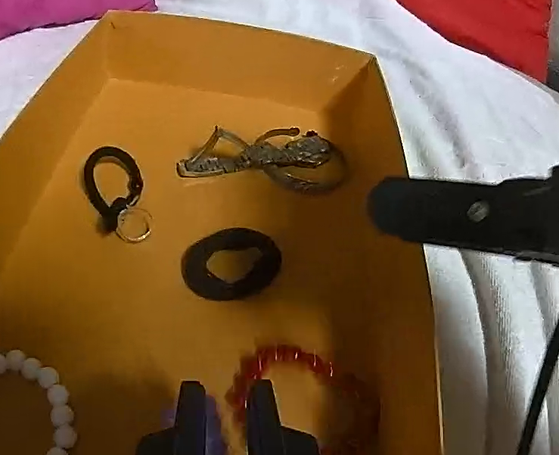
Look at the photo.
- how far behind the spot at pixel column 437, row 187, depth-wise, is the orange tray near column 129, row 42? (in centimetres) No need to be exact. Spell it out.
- nineteen centimetres
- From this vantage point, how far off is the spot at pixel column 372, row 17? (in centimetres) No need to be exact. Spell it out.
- fifty-nine centimetres
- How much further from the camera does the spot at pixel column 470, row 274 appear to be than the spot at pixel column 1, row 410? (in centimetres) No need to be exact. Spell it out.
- twelve centimetres
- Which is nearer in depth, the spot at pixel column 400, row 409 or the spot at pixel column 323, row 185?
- the spot at pixel column 400, row 409
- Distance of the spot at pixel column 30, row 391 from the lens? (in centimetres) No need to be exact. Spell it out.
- seventeen centimetres
